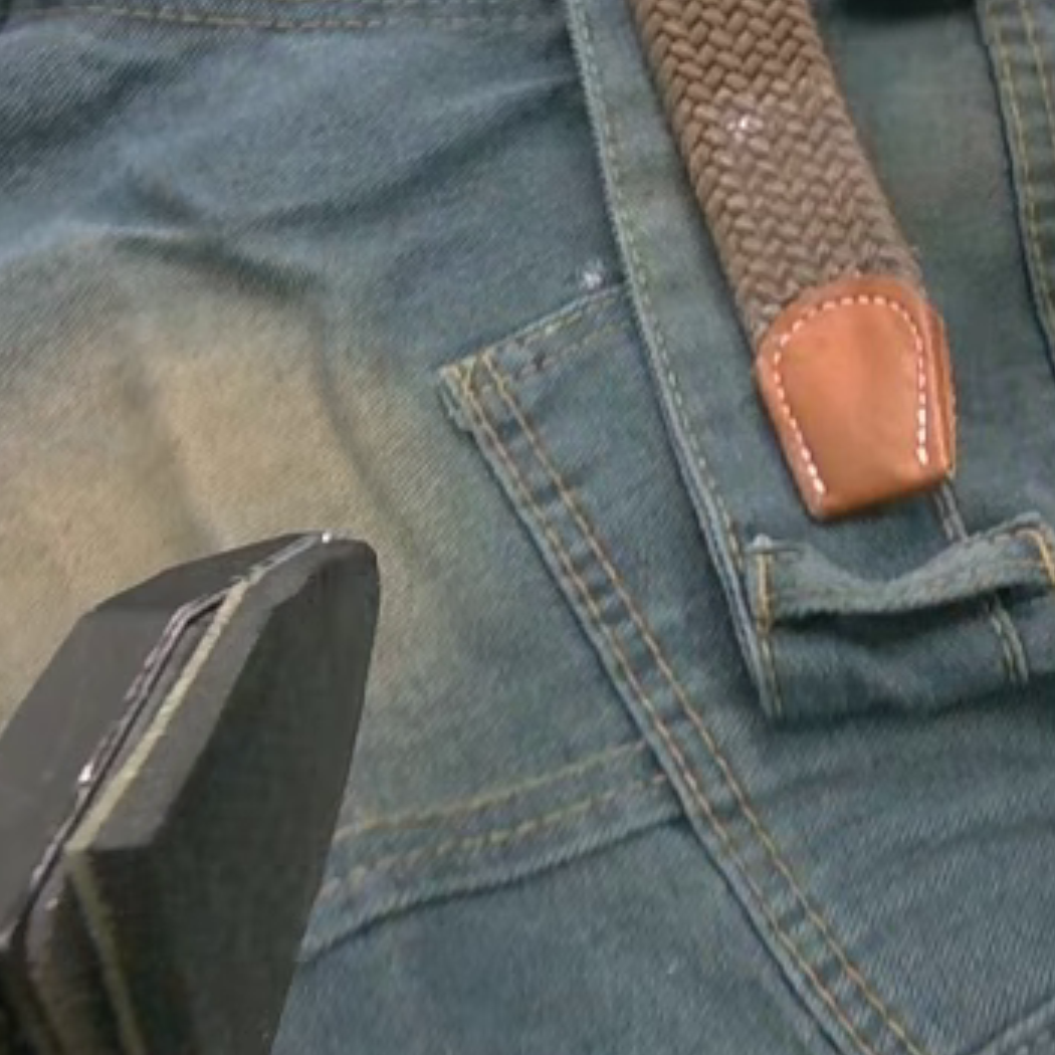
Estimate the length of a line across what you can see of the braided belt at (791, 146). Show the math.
Actual size ~ 2.9 cm
Opposite edges: (692, 181), (852, 126)
Size in the image = sqrt((852 - 692)**2 + (181 - 126)**2) = 169 px
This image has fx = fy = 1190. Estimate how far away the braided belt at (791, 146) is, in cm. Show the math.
Depth = focal length * actual size / size in the image = 1190 * 2.9 / 169 = 20.4 cm
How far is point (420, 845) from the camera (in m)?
0.161
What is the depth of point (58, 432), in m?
0.173
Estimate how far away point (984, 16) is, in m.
0.223
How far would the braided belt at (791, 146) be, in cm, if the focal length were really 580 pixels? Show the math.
Depth = focal length * actual size / size in the image = 580 * 2.9 / 169 = 10.0 cm
